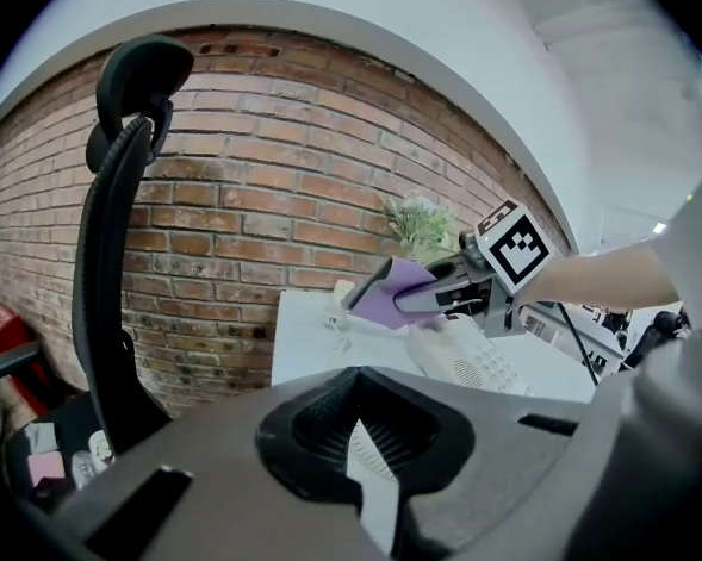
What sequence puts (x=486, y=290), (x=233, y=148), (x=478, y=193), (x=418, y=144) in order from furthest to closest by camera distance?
(x=478, y=193), (x=418, y=144), (x=233, y=148), (x=486, y=290)

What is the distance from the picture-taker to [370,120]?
384 mm

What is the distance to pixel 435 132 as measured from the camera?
0.445 meters

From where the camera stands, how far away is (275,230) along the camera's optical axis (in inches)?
16.18

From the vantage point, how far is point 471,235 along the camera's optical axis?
196 mm

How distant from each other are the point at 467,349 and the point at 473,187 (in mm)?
626

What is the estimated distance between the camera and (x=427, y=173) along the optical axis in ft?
1.589

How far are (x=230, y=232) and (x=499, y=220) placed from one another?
50.0 cm

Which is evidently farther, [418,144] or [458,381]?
[418,144]

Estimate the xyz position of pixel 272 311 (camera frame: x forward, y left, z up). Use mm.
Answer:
(473, 218, -86)

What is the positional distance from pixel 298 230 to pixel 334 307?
21.0cm

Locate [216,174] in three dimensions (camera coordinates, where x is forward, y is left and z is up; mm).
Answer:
(323, 311, 244)

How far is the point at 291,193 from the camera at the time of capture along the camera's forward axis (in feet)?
1.295

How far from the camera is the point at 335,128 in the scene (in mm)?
369

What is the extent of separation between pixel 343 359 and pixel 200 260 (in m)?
0.413

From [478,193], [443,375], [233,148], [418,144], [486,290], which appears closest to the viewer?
[486,290]

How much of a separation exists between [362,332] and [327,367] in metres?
0.119

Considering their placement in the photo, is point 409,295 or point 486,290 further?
point 409,295

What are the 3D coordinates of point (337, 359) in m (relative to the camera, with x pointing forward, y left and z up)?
(0.257, 0.020, -0.118)

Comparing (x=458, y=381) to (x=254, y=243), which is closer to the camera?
(x=458, y=381)

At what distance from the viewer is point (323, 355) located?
0.259 metres

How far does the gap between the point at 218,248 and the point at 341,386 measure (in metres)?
0.449

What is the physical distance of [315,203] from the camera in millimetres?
420
